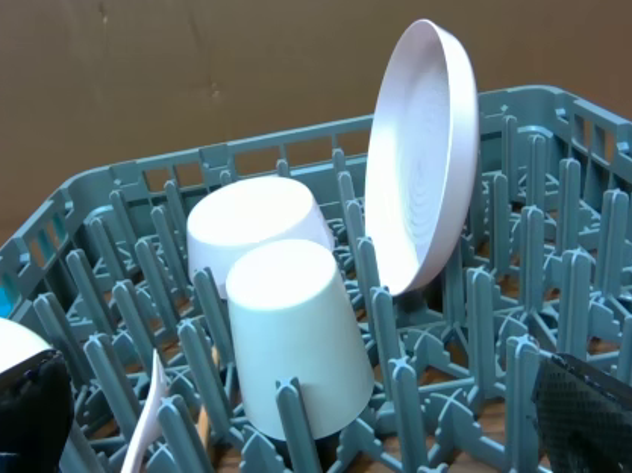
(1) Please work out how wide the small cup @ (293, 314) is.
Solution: 63 mm
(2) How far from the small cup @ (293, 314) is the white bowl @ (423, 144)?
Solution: 182 mm
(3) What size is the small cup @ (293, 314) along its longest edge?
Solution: 101 mm
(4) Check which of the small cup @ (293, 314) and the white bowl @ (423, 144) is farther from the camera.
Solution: the white bowl
